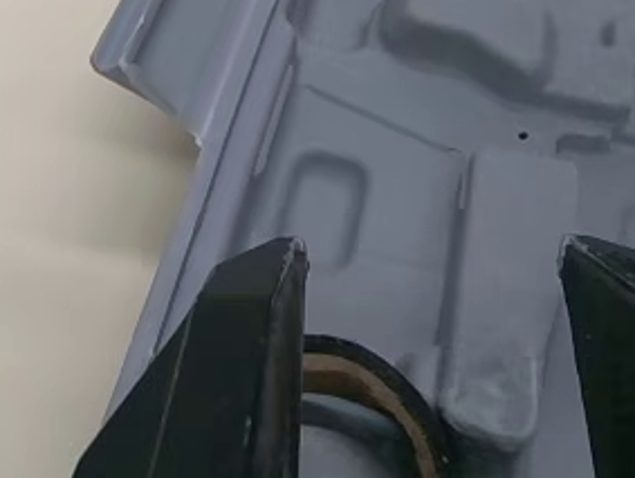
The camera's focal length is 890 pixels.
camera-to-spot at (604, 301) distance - 83 millimeters
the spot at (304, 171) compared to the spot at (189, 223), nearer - the spot at (189, 223)
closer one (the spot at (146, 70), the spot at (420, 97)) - the spot at (146, 70)
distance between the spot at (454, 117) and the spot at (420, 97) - 8 millimeters
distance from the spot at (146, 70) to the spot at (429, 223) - 53 millimeters
